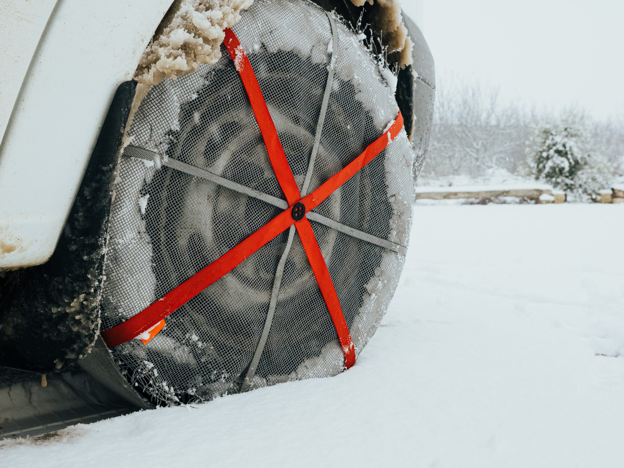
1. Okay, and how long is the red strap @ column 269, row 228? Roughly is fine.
611 mm
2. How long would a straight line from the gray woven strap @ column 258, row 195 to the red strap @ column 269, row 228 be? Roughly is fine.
59 mm
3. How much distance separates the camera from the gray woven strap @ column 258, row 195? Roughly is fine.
1186 mm
